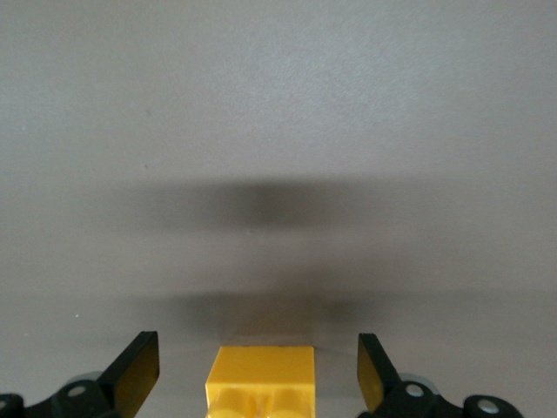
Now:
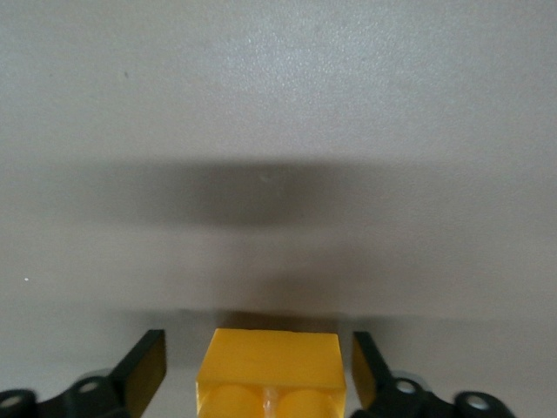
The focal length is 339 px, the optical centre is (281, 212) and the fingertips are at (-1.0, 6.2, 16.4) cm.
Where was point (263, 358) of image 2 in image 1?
[257, 369]
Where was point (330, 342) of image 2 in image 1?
[307, 354]
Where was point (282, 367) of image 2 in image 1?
[270, 375]
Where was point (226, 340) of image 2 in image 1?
[229, 355]
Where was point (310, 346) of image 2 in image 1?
[292, 358]
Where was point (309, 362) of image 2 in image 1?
[291, 371]
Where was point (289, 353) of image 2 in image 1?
[276, 365]
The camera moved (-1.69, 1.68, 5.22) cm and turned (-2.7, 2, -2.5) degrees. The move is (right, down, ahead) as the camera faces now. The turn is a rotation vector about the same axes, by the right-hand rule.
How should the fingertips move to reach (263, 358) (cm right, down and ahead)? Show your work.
Match in image 1: (257, 369)
Lens distortion: small
Without the rotation = (257, 369) rotated by (2.7, -2, 2.5) degrees = (239, 349)
Disparity in x = 239 - 263 = -24 px
Pixels from centre = 239 - 281 = -42 px
Depth = (focal length · move right - pixels from centre · move ahead) / disparity = (339 · (-1.69) - (-42) · 5.22) / (-24) = (-572.91 - (-219.24)) / (-24) = -353.67 / (-24) = 14.7 cm
Right of the camera = (x - centre x) · depth / focal length = (263 - 281) · 14.7 / 339 = -0.8 cm
Down from the camera = (y - centre y) · depth / focal length = (358 - 212) · 14.7 / 339 = 6.3 cm
Offset = (right, down, depth) - fingertips = (-0.8, 6.3, 14.7) - (-1.0, 6.2, 16.4) = (0.2, 0.1, -1.7) cm
Between the fingers? yes
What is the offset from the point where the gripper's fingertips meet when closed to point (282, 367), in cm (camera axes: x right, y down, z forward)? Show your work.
Match in image 1: (270, 375)
Lens distortion: small
Without the rotation = (270, 375) rotated by (2.7, -2, 2.5) degrees = (252, 355)
Disparity in x = 252 - 282 = -30 px
Pixels from centre = 252 - 281 = -29 px
Depth = (focal length · move right - pixels from centre · move ahead) / disparity = (339 · (-1.69) - (-29) · 5.22) / (-30) = (-572.91 - (-151.38)) / (-30) = -421.53 / (-30) = 14.1 cm
Right of the camera = (x - centre x) · depth / focal length = (282 - 281) · 14.1 / 339 = 0.0 cm
Down from the camera = (y - centre y) · depth / focal length = (367 - 212) · 14.1 / 339 = 6.4 cm
Offset = (right, down, depth) - fingertips = (0.0, 6.4, 14.1) - (-1.0, 6.2, 16.4) = (1.0, 0.2, -2.3) cm
Between the fingers? yes
